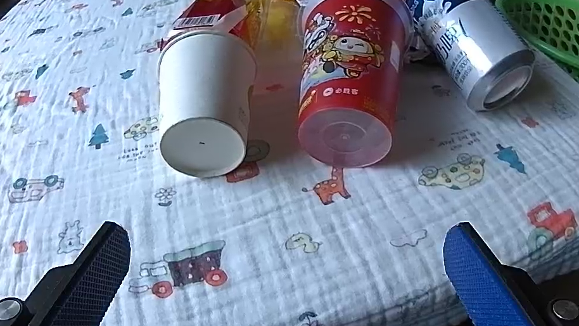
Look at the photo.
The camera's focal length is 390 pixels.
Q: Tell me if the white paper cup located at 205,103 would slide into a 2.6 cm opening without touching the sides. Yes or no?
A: No.
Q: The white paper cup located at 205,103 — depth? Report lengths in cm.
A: Estimated at 22.4 cm.
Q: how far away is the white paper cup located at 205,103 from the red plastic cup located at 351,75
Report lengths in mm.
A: I'd say 86 mm.
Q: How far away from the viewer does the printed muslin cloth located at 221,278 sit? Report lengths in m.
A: I'd estimate 0.190 m.
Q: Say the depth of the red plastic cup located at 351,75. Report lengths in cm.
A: The camera is 22.2 cm from the red plastic cup located at 351,75.
